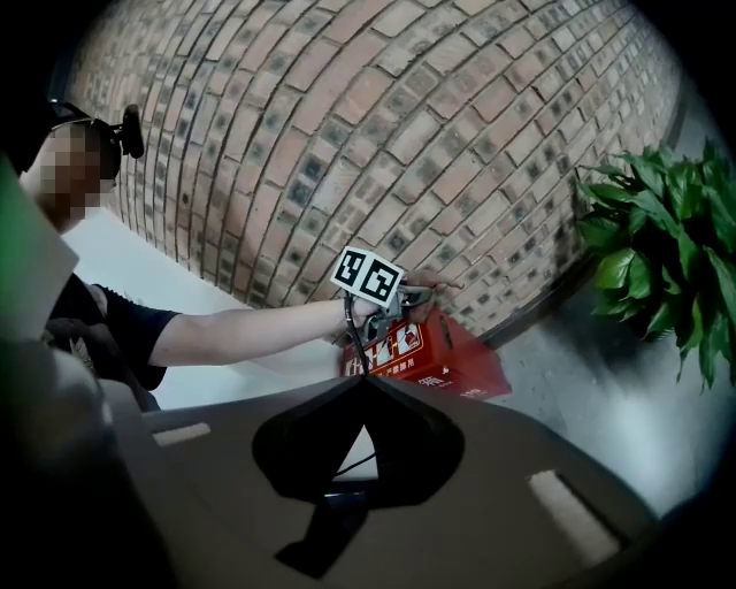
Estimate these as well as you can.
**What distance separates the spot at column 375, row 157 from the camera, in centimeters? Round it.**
Roughly 28 cm

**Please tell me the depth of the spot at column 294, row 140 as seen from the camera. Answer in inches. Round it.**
Roughly 10 in

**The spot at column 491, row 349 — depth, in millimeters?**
Roughly 649 mm

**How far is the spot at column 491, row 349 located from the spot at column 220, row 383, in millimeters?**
Roughly 1088 mm

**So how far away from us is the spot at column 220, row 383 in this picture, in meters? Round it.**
Roughly 0.46 m

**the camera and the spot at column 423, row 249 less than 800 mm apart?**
Yes

